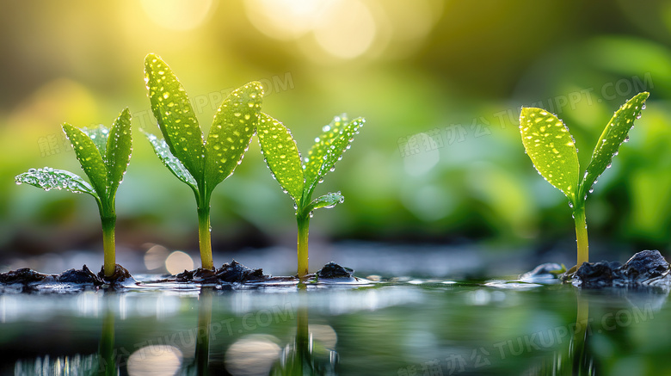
Give the true size of the yellow-green stem at pixel column 205, row 237 along its longest axis. Reply in plain English.
Measured end to end, the yellow-green stem at pixel column 205, row 237 is approximately 1.2 cm.
Let me know the length of the green leaf at pixel column 175, row 115. Reply in plain English.
The real-world length of the green leaf at pixel column 175, row 115 comes to approximately 2.6 cm.
So how long's the plant stem at pixel column 303, row 244? Reply in plain English.
The longest side of the plant stem at pixel column 303, row 244 is approximately 1.3 cm.
